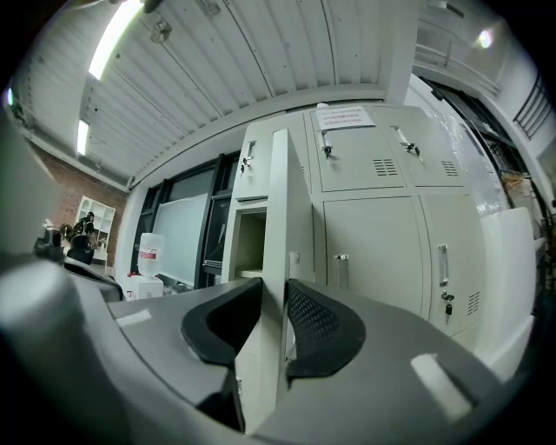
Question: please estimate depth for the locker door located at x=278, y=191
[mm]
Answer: 127 millimeters

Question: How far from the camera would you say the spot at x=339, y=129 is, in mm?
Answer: 406 millimeters

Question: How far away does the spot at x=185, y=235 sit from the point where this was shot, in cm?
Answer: 160.1 centimeters

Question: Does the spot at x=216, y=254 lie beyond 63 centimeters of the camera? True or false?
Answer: true

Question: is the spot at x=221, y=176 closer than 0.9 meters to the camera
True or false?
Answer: false

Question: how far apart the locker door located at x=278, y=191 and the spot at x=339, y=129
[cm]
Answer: 47.0 centimeters

